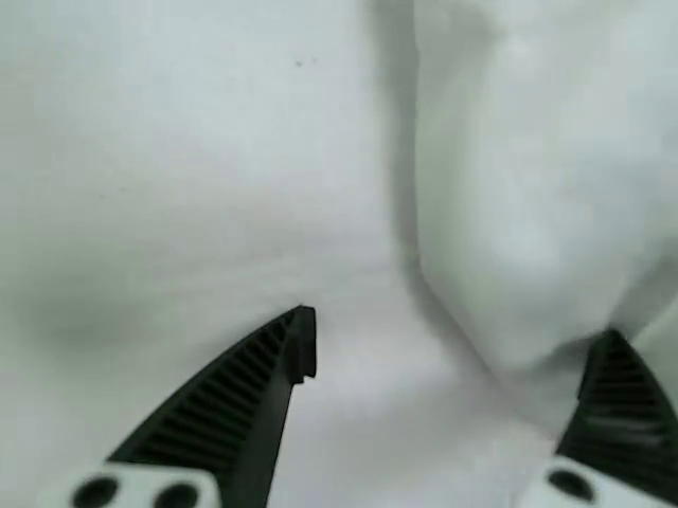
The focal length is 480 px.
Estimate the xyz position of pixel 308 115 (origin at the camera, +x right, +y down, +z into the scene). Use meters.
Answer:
(-0.007, -0.032, 0.111)

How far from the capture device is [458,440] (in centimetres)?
14.1

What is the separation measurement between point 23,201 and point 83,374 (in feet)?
0.159

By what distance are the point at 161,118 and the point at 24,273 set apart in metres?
0.054

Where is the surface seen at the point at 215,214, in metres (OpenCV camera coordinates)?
(-0.030, -0.010, 0.118)

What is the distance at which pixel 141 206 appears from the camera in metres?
0.117

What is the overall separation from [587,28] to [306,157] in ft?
0.225

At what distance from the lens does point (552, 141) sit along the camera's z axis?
4.32 inches

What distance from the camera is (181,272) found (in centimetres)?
12.3

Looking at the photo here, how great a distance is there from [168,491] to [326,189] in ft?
0.235

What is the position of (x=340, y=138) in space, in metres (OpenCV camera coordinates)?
(0.000, -0.027, 0.112)

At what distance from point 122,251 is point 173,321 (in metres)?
0.022

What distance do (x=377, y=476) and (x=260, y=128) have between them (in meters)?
0.106

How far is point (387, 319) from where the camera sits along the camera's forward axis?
0.128 m

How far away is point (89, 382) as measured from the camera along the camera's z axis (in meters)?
0.132

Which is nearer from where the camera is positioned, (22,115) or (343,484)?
(22,115)

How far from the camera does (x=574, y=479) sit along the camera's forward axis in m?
0.073

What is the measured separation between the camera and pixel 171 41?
0.346ft

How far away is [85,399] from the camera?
0.134 metres
